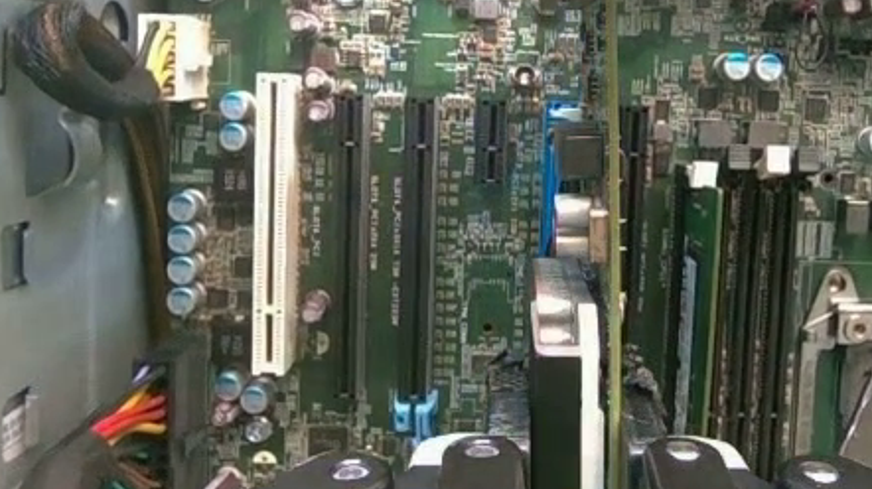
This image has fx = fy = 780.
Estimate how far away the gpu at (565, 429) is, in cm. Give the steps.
Real span ≈ 1.2 cm
Edge pixels: (528, 431), (601, 429)
Span in the image = √((601 − 528)² + (431 − 429)²) = 73 px
Depth = focal length × real span / span in the image = 780 × 1.2 / 73 = 12.8 cm
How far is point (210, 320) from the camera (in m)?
0.230
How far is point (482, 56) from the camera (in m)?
0.230
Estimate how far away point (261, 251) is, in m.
0.219
